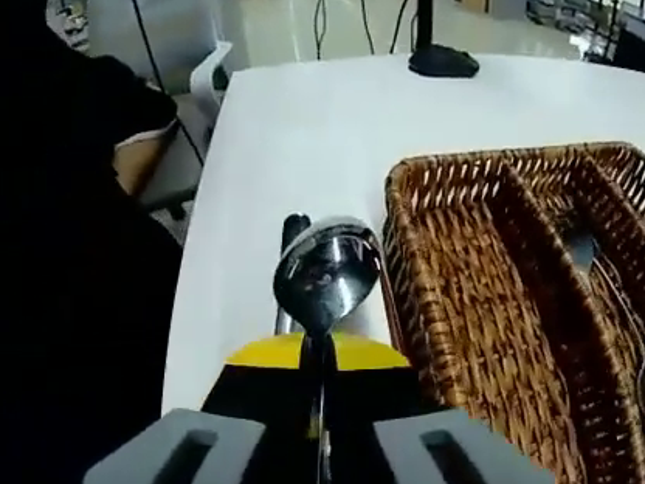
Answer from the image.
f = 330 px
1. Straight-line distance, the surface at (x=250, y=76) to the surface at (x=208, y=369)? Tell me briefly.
Roughly 39.6 centimeters.
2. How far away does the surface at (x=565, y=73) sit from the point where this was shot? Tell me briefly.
It's about 38.4 centimeters away.
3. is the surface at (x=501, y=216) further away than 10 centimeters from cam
Yes.
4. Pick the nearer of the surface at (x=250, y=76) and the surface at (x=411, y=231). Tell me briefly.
The surface at (x=411, y=231), by the look of it.
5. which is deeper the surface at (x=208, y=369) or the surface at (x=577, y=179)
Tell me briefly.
The surface at (x=577, y=179), it's more distant.
